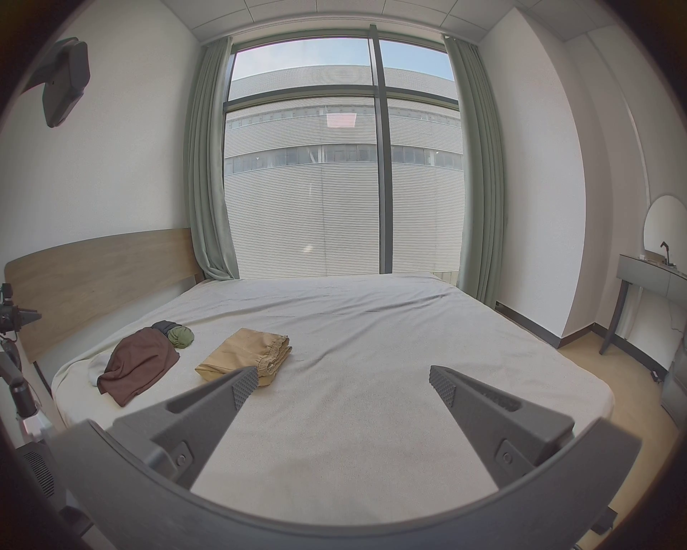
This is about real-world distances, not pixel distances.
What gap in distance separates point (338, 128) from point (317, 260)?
116.1cm

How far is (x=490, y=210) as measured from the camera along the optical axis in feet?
4.106

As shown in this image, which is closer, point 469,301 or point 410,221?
point 469,301

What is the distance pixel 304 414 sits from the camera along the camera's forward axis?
0.352m

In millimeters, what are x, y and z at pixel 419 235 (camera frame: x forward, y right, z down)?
(1467, 642, -338)

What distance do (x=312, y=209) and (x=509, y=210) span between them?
171.3cm

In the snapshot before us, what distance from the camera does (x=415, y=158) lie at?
1.325m

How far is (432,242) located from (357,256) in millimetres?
661

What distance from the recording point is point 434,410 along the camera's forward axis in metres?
0.331

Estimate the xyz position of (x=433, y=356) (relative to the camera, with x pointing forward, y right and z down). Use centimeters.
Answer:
(50.7, 27.9, 24.8)

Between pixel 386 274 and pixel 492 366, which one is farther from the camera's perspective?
pixel 386 274

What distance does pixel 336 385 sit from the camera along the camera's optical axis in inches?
17.19

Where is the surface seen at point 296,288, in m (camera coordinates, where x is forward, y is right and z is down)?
(1.213, -0.310, 0.088)

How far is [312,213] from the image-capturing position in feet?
4.868

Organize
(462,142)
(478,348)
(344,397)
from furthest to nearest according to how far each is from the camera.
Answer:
1. (462,142)
2. (478,348)
3. (344,397)

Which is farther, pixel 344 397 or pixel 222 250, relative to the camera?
pixel 222 250

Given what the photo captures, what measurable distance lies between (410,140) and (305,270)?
4.694 ft

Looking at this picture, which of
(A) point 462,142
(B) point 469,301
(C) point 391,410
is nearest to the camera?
(C) point 391,410

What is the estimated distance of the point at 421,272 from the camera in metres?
1.490

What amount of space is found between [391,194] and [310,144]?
0.810 metres

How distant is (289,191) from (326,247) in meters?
0.566

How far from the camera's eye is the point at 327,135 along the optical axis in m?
1.344

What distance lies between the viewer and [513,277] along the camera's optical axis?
122.7 cm
